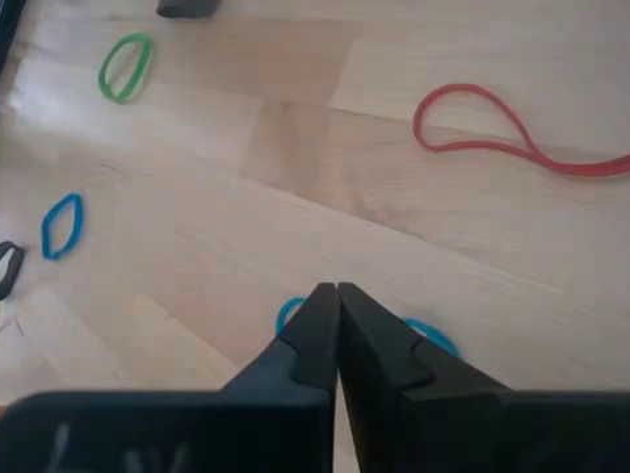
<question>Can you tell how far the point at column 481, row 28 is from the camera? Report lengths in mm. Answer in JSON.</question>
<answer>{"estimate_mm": 180}</answer>
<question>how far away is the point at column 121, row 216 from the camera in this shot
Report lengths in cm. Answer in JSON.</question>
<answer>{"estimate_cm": 31.0}</answer>
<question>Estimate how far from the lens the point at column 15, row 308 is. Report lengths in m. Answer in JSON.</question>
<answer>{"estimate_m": 0.384}</answer>
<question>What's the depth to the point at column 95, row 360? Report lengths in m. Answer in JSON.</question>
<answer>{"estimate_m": 0.294}</answer>
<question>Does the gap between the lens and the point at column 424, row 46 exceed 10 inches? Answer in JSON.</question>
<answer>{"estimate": false}</answer>
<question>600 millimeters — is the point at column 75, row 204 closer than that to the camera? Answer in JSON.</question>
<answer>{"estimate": true}</answer>
